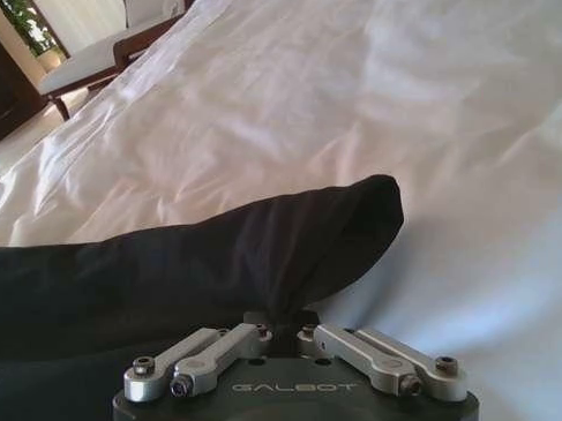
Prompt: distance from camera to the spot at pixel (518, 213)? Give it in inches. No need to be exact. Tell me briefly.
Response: I'd say 10 in.

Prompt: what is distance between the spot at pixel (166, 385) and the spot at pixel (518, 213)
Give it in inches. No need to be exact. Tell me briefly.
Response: Looks like 8 in.

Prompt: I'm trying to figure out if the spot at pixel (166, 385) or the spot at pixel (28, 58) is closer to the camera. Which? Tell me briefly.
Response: the spot at pixel (166, 385)

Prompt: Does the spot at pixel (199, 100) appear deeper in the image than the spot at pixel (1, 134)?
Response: no

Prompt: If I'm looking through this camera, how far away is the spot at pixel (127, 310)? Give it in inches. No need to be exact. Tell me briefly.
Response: 12 in.

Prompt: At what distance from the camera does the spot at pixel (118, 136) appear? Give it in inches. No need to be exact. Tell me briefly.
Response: 24 in from the camera.

